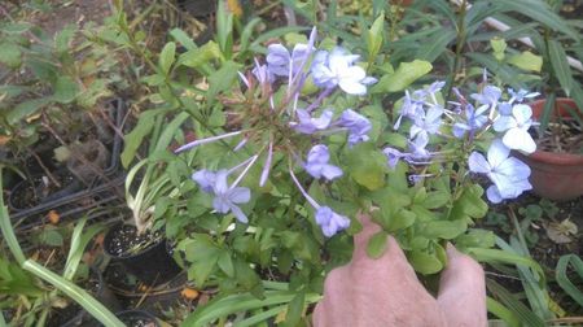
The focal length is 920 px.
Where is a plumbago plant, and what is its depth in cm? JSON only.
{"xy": [343, 170], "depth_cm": 73.8}
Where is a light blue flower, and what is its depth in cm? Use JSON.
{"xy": [502, 171], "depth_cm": 70.7}
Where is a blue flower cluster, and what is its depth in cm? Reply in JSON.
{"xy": [296, 122], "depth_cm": 69.1}
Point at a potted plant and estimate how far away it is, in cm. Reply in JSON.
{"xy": [141, 230], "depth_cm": 121.0}
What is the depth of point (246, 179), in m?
0.714
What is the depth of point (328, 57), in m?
0.714
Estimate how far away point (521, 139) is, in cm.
70.0
